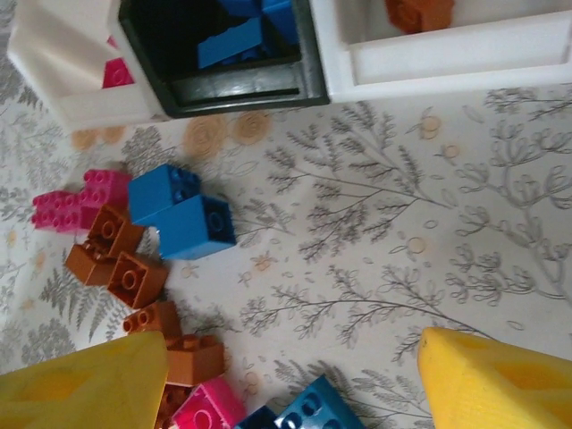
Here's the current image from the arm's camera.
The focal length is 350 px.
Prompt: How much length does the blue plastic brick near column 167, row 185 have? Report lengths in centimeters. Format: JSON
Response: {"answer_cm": 4.9}

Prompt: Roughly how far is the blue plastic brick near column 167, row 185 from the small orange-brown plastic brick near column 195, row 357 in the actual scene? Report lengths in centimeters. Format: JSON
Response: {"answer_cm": 11.1}

